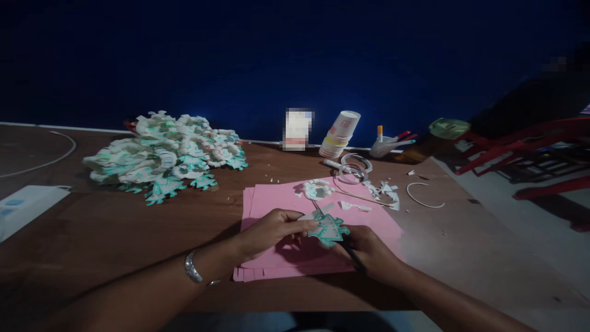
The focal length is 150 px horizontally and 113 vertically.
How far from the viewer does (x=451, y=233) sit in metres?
0.321

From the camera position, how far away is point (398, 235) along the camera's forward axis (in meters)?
0.306

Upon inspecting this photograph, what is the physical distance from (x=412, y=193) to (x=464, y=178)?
5.708 feet

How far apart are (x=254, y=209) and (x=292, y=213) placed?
0.362ft

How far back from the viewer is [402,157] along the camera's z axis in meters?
0.504

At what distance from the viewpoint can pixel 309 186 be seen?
1.218 feet

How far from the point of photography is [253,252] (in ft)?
0.689

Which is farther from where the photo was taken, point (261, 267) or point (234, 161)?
point (234, 161)

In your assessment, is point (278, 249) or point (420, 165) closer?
point (278, 249)

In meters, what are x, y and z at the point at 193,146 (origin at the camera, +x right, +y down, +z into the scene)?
(-0.232, -0.067, 0.353)

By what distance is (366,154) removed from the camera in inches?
20.50

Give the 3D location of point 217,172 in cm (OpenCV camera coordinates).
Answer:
(-19.2, 1.9, 38.8)

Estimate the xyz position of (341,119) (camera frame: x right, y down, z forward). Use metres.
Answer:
(0.131, -0.162, 0.371)

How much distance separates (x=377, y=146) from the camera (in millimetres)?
475

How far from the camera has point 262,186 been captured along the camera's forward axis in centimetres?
36.9

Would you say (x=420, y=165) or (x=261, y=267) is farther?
(x=420, y=165)

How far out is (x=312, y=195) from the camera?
1.171ft

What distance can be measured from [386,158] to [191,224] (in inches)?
24.00

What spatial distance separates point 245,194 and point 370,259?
0.892 ft

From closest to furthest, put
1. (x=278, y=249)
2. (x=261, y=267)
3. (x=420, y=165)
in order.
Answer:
(x=261, y=267) → (x=278, y=249) → (x=420, y=165)

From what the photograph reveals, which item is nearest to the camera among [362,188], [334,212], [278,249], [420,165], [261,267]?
[261,267]

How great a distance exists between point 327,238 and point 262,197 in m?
0.182

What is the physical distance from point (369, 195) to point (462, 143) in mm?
2709
